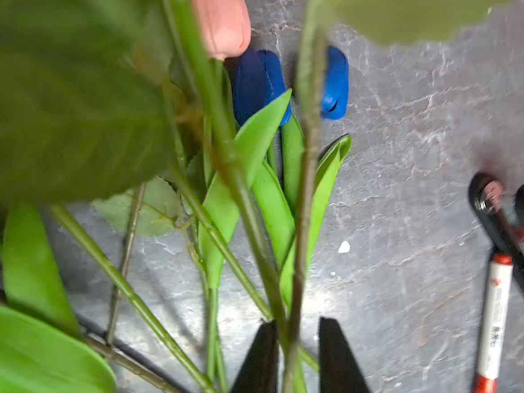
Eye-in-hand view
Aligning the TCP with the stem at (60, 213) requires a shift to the left.
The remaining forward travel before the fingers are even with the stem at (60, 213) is 53 millimetres.
